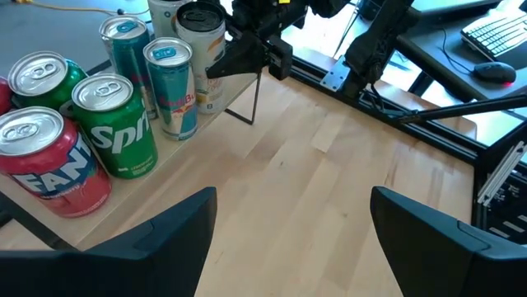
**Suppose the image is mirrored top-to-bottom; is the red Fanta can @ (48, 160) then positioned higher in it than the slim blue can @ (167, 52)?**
yes

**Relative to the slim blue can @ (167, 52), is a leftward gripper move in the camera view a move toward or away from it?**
toward

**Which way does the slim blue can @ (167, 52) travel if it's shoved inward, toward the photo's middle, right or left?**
right

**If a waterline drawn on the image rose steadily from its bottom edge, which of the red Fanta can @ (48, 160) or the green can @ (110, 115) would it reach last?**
the green can

